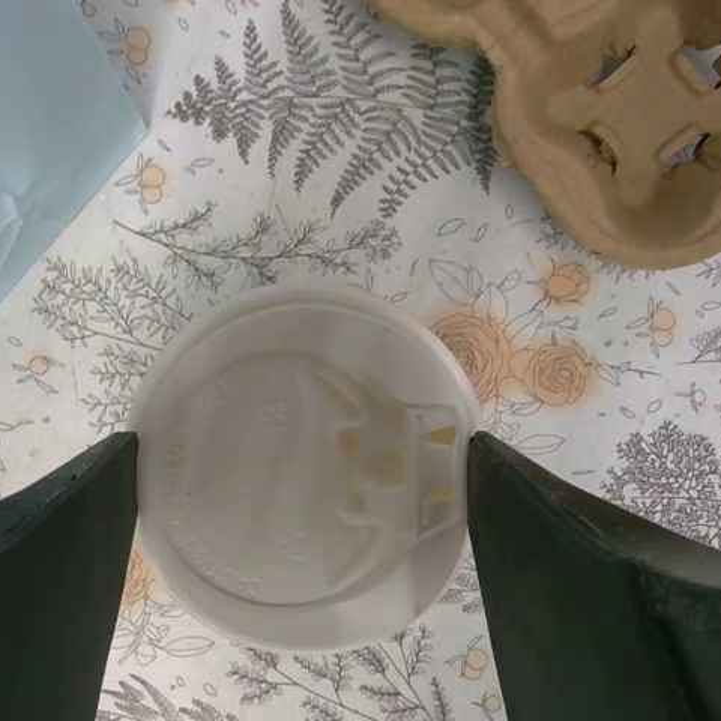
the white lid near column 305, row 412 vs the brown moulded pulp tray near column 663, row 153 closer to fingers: white lid
